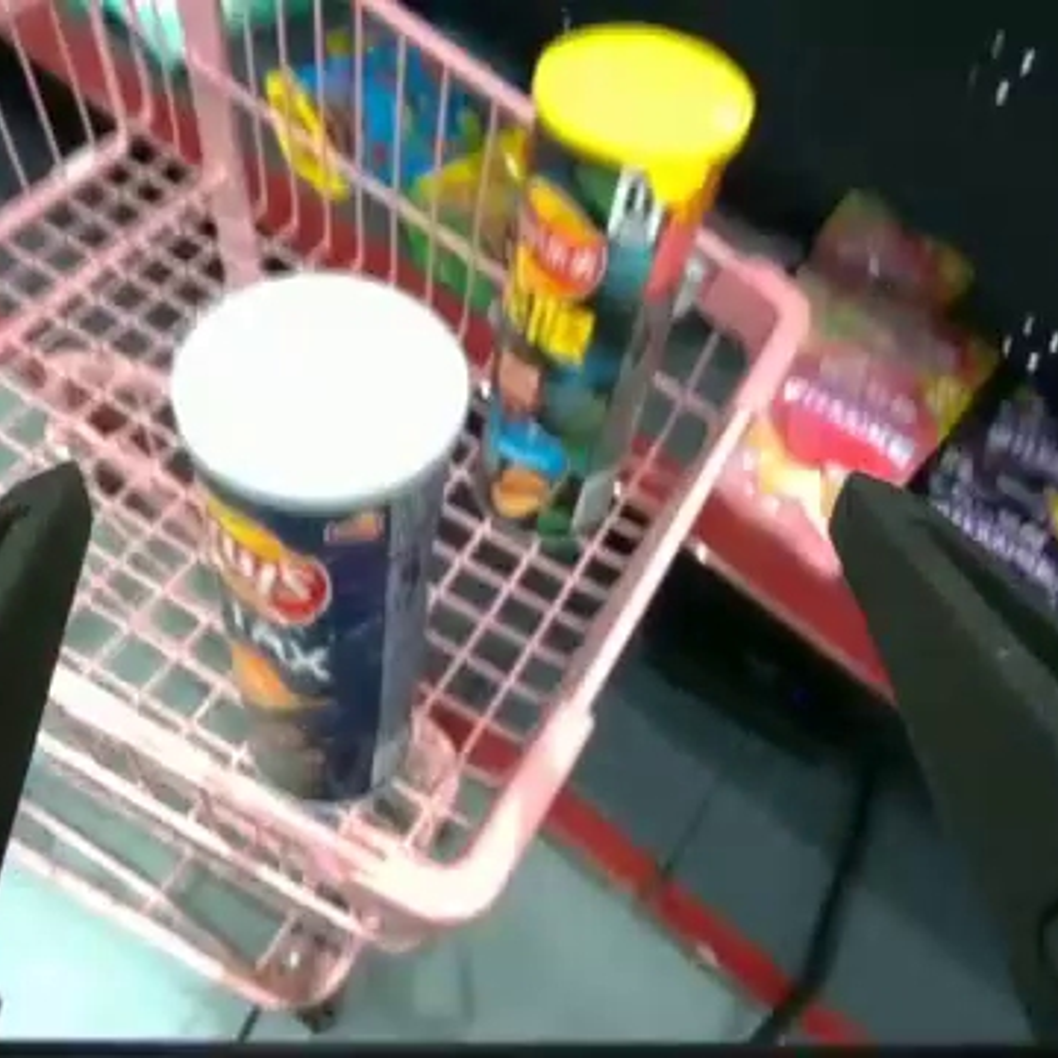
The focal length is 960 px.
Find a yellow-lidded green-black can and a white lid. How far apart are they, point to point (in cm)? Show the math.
Yellow-lidded green-black can: pixel (642, 92), depth ≈ 29.6 cm
White lid: pixel (321, 368), depth ≈ 21.8 cm
Difference in the image plane ≈ 13.7 cm
Depth difference = 29.6 − 21.8 = 7.8 cm
Distance = √(difference in the image plane² + depth difference²) = √(13.7² + 7.8²) = 15.8 cm
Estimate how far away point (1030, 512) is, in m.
0.633
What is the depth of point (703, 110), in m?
0.294
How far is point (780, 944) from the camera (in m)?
0.898
